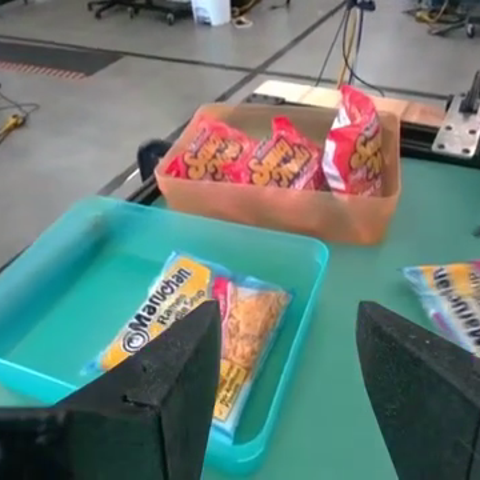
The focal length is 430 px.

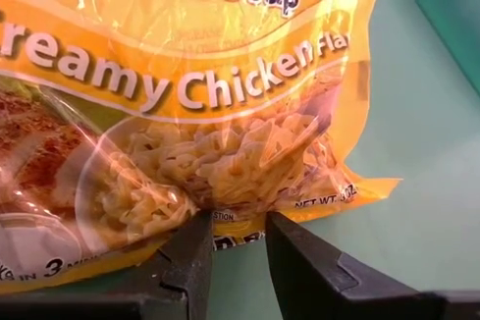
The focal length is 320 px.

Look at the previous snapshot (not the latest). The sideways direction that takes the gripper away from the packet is left.
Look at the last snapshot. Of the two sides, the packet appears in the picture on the left.
